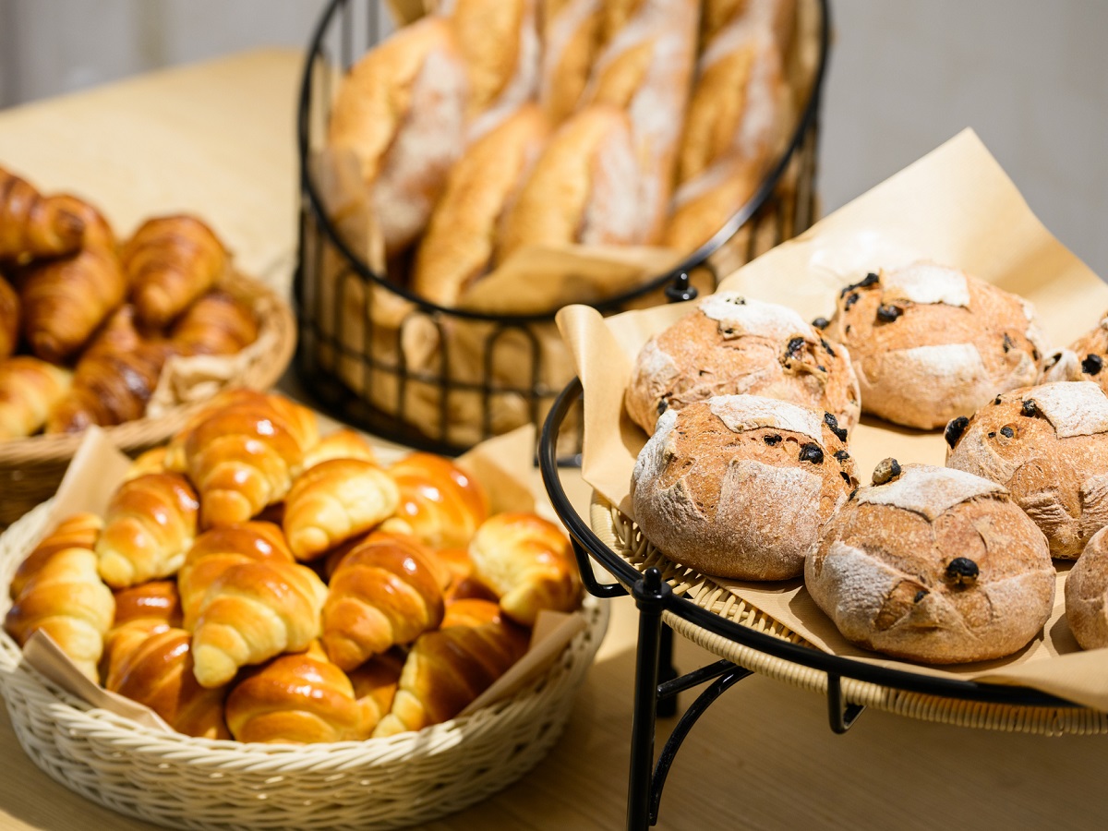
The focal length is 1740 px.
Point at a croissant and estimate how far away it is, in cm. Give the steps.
Pixel: (73, 292)
Edges: (42, 358), (104, 221)
Size in the image = √((104 − 42)² + (358 − 221)²) = 150 px
Physical size ≈ 9.6 cm
Distance from the camera = focal length × physical size ÷ size in the image = 1740 × 9.6 ÷ 150 = 111.4 cm
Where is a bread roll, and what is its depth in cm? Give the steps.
Pixel: (403, 123)
Edges: (388, 254), (416, 21)
Size in the image = √((416 − 388)² + (254 − 21)²) = 235 px
Physical size ≈ 15.4 cm
Distance from the camera = focal length × physical size ÷ size in the image = 1740 × 15.4 ÷ 235 = 114.0 cm
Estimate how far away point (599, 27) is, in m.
1.195
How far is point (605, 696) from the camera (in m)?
0.929
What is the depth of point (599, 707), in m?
0.921
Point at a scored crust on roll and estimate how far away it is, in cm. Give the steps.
Pixel: (933, 567)
Edges: (813, 549), (1053, 585)
Size in the image = √((1053 − 813)² + (585 − 549)²) = 243 px
Physical size ≈ 9.5 cm
Distance from the camera = focal length × physical size ÷ size in the image = 1740 × 9.5 ÷ 243 = 68.0 cm
